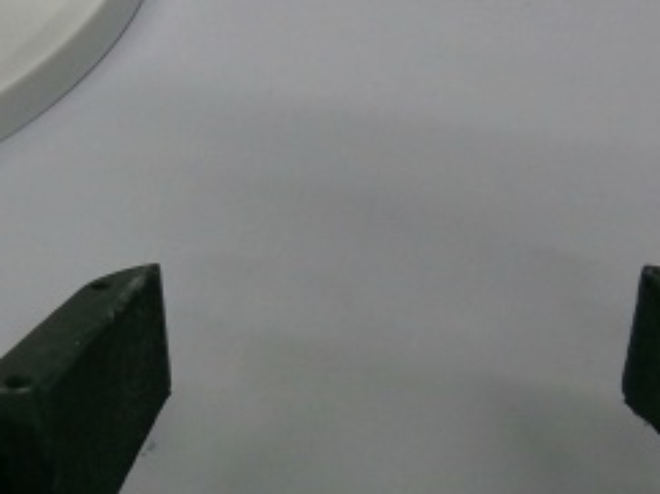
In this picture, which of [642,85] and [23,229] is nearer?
[23,229]

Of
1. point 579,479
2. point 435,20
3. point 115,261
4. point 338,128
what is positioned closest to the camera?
point 579,479

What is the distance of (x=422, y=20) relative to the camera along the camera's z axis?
17.3cm

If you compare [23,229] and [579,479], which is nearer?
[579,479]

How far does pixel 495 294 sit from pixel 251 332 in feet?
0.174

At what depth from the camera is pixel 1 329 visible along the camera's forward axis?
12.2cm

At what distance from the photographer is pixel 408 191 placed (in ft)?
0.463

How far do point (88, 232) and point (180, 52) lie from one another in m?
0.060

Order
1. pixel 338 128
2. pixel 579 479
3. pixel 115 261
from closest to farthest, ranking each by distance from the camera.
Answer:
pixel 579 479 → pixel 115 261 → pixel 338 128

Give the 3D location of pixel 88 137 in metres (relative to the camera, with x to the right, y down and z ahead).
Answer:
(-0.060, -0.027, 0.149)

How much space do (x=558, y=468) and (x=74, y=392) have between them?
87mm

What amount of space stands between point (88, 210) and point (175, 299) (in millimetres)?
32

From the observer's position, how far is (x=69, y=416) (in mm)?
65

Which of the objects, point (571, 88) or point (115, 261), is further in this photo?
point (571, 88)

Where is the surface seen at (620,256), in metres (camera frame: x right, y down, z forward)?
(0.066, 0.002, 0.133)

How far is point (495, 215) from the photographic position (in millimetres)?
138

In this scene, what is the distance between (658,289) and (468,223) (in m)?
0.057

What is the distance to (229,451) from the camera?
0.361 ft

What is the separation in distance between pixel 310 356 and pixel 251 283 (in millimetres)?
21

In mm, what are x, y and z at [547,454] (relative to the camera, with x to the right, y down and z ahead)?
(41, 40, 110)

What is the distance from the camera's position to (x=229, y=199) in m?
0.139

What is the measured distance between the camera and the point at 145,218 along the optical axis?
0.136 meters

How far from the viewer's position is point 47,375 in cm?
6.3
